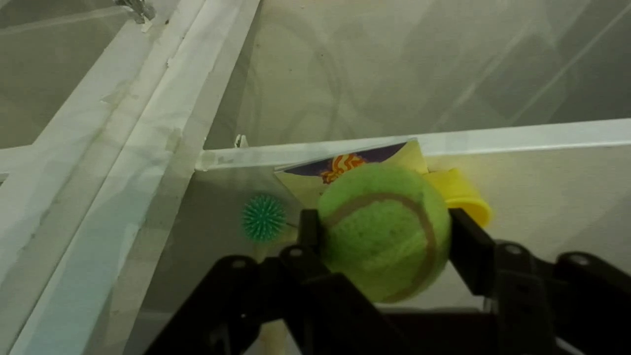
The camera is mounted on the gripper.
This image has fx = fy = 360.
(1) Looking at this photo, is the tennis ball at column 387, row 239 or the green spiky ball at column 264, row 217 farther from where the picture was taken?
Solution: The green spiky ball
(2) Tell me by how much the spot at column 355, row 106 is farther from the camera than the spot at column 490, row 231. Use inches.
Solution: Roughly 10.7 inches
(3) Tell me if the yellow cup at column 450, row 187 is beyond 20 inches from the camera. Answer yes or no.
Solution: No
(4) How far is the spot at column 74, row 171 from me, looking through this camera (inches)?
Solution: Roughly 9.1 inches
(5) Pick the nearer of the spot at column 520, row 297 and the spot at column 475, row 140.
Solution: The spot at column 520, row 297
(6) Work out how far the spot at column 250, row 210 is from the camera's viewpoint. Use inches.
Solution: Roughly 11.4 inches
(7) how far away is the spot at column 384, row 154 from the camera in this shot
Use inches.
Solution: Roughly 9.2 inches
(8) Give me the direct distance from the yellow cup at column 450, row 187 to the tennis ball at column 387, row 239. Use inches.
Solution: Roughly 3.7 inches
